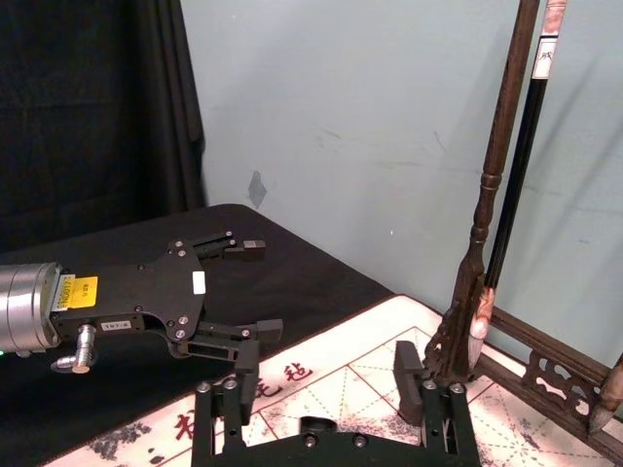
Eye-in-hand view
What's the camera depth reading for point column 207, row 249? 304 millimetres.
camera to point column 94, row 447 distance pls 296 millimetres.
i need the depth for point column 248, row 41 622 millimetres.
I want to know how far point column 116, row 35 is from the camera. 764 millimetres.
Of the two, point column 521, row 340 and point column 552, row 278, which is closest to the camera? Point column 521, row 340.
